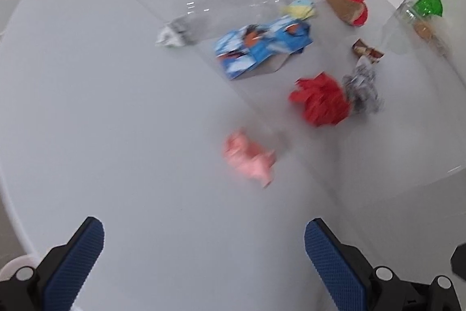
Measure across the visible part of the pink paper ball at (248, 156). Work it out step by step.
True size ≈ 4.8 cm
Endpoints: (224, 140), (272, 173)
Size in the image = √((272 − 224)² + (173 − 140)²) = 58 px
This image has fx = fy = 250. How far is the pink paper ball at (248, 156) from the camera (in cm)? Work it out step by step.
Depth = focal length × true size / size in the image = 250 × 4.8 / 58 = 20.7 cm
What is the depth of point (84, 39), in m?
0.236
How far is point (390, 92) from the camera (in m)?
0.297
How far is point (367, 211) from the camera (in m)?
0.213
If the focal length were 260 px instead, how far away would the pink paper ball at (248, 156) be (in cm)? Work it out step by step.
Depth = focal length × true size / size in the image = 260 × 4.8 / 58 = 21.5 cm
